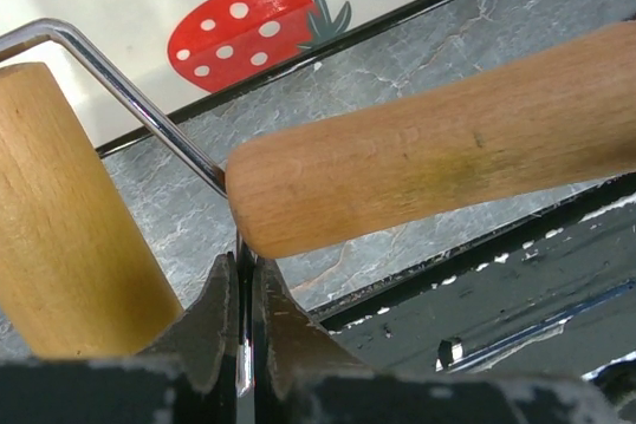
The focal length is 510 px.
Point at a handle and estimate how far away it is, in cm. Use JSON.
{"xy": [624, 102], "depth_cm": 8.9}
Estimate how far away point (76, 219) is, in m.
0.12
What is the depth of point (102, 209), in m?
0.13
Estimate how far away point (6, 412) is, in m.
0.03
